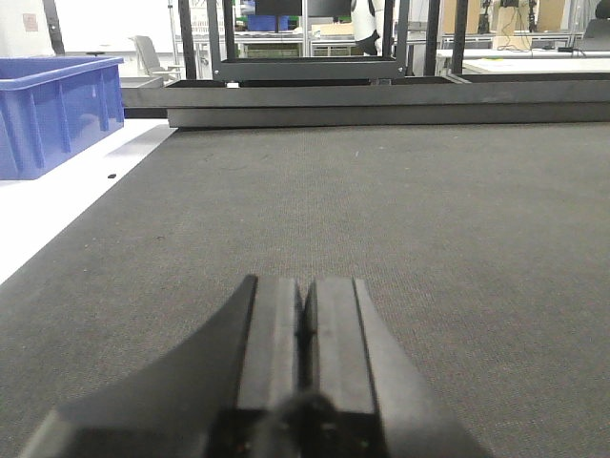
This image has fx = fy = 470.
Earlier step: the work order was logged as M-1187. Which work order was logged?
M-1187
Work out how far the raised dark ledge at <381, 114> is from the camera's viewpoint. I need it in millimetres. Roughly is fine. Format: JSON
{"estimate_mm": 963}
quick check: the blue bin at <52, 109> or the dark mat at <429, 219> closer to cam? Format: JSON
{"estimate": "dark mat"}
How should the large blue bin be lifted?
By its rim, keeping it level
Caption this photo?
A gripper hovers over an empty dark mat in a workspace with a blue bin to the left.
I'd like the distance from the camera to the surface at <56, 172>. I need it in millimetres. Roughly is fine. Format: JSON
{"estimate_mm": 832}
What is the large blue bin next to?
The dark grey mat
